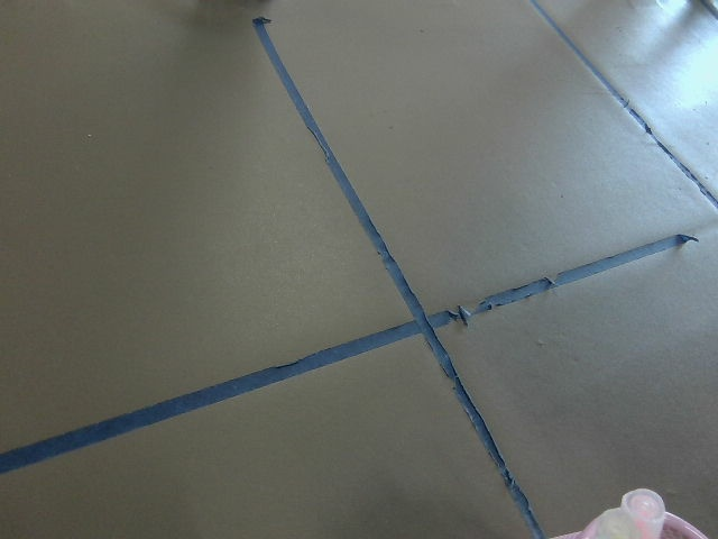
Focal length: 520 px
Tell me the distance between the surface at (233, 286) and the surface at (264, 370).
roughly 6.1 cm
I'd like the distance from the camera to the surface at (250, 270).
roughly 35.1 cm
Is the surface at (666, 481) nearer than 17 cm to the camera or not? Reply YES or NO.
NO
